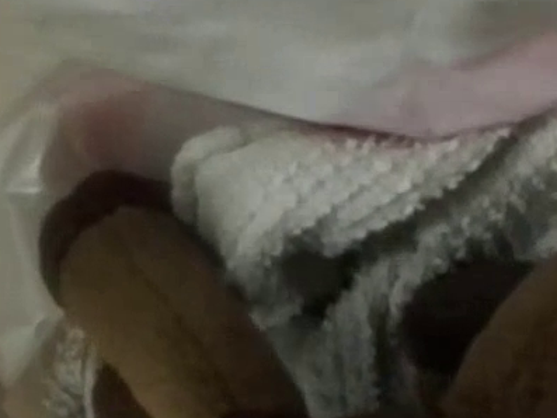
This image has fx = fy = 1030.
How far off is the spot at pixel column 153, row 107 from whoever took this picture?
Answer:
approx. 6.9 inches
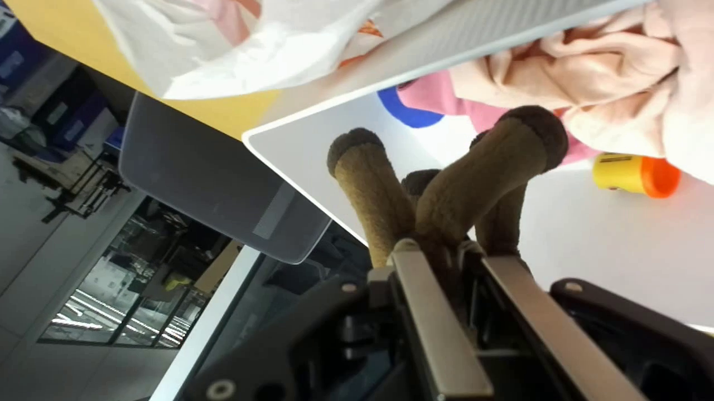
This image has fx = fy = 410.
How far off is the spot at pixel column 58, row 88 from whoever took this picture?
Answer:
approx. 147.8 inches
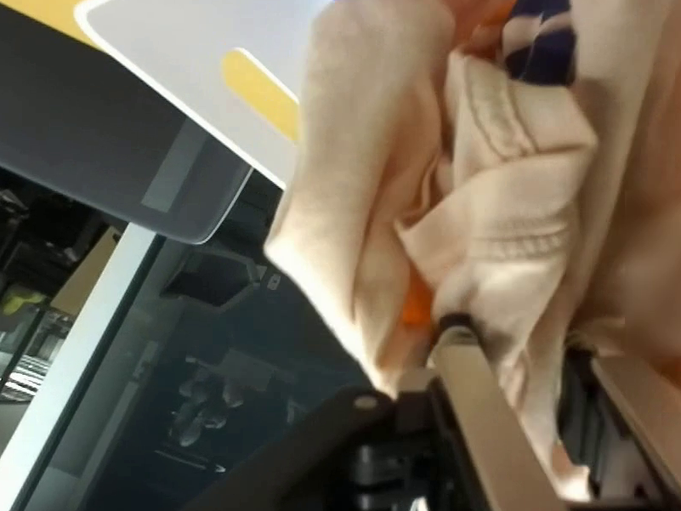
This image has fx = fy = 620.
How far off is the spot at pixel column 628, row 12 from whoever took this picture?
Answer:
approx. 4.8 inches
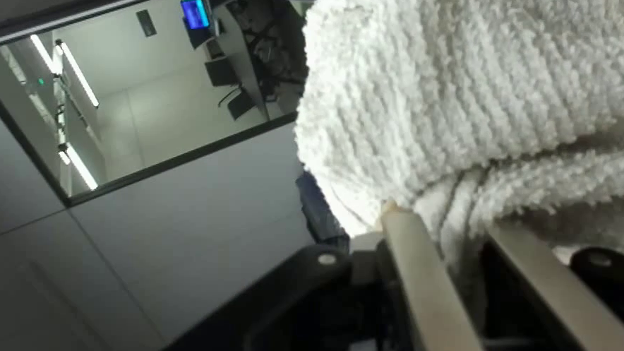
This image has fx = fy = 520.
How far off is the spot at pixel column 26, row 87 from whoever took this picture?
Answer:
approx. 122.6 inches
